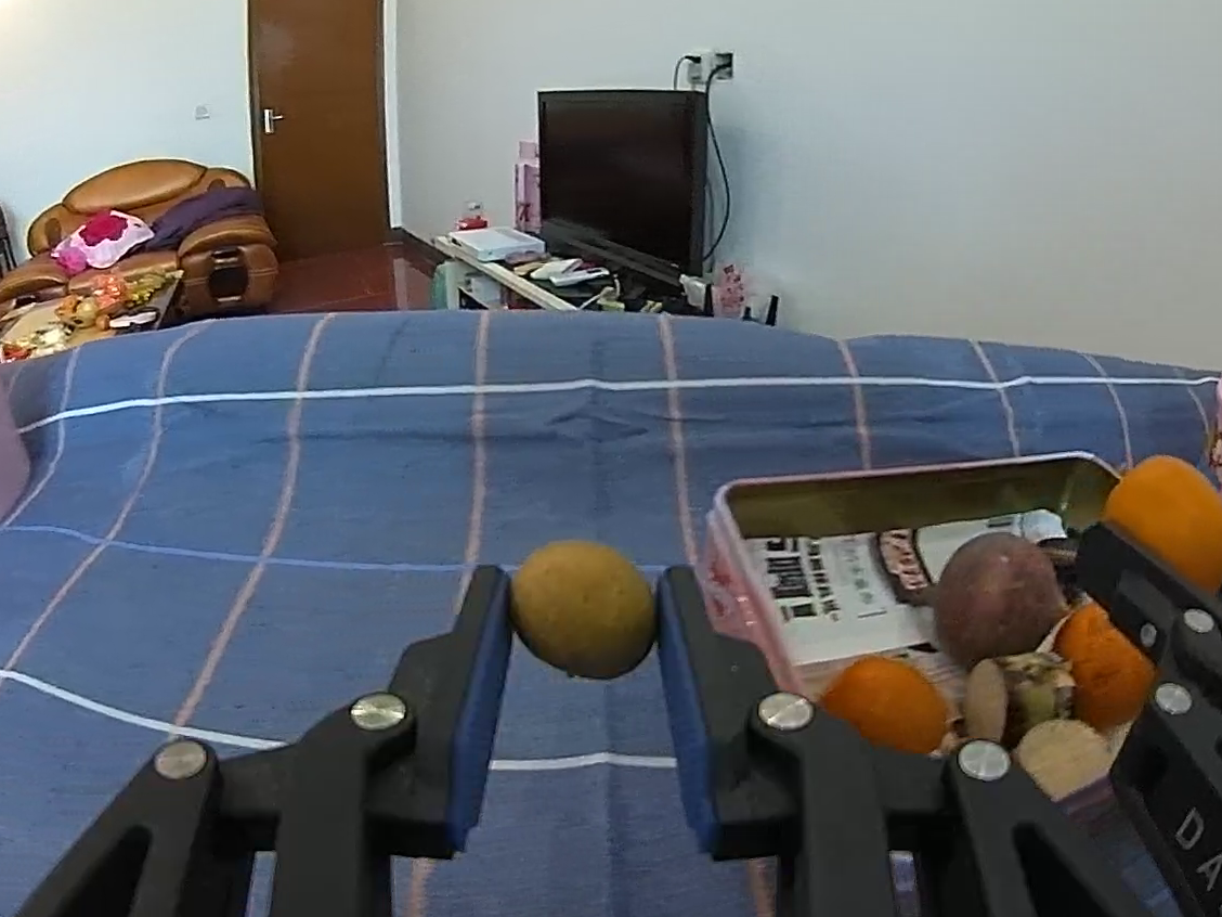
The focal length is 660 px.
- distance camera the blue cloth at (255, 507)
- roughly 275 mm
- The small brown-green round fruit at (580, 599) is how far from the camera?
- roughly 108 mm
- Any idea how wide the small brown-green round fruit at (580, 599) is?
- roughly 24 mm
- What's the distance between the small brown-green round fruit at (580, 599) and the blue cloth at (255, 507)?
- roughly 224 mm
